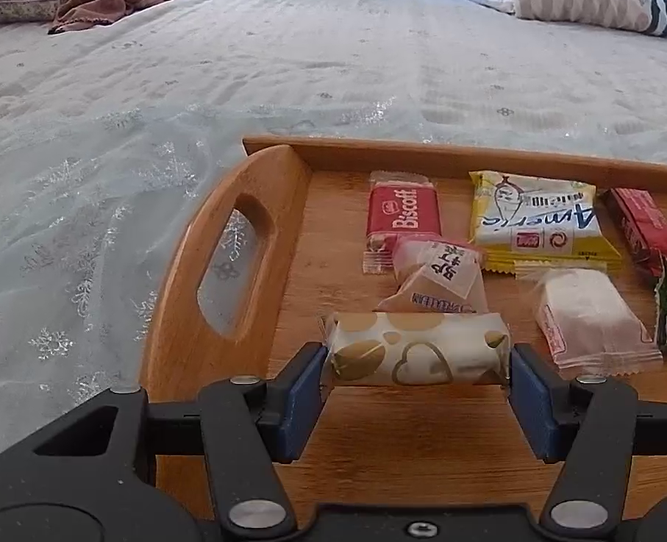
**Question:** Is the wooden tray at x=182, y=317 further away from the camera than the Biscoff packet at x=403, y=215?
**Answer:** No.

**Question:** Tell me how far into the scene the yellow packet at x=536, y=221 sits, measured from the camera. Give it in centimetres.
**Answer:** Depth: 24 centimetres.

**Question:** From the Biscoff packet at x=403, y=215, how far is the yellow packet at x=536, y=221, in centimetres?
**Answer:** Just about 6 centimetres.

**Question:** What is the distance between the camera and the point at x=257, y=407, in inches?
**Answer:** It's roughly 4 inches from the lens.

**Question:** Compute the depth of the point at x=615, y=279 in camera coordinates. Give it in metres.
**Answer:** Somewhere near 0.23 metres.

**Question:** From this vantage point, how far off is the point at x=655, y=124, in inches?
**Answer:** It's about 16 inches away.

